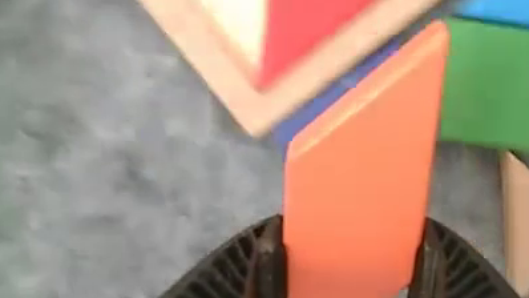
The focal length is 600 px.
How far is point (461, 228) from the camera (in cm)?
19.5
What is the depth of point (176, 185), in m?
0.179
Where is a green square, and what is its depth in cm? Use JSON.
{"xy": [503, 67], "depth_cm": 17.9}
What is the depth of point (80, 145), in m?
0.173
